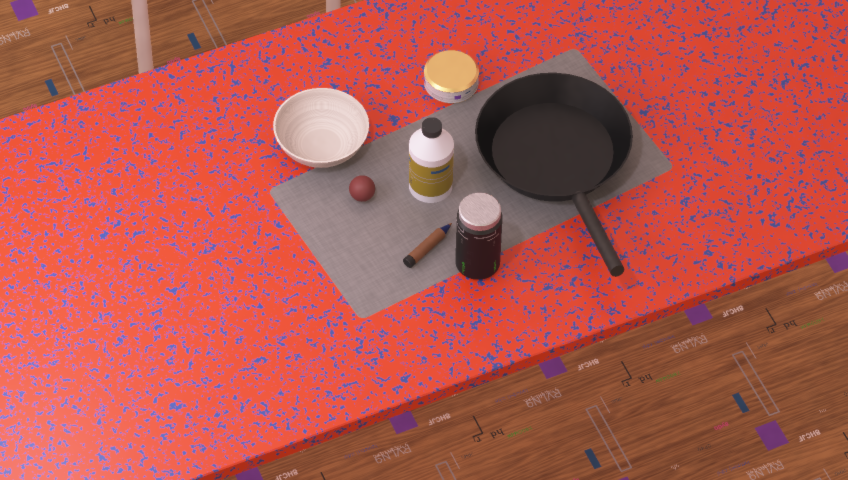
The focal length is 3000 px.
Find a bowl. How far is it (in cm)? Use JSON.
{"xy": [321, 127], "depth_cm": 461.0}
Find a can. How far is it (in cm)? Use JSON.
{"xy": [451, 76], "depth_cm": 463.3}
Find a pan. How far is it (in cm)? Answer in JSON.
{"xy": [557, 143], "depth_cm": 459.7}
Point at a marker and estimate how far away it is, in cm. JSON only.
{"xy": [426, 246], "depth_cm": 446.2}
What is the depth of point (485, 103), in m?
4.589
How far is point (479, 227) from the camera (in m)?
4.340
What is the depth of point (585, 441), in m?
5.286
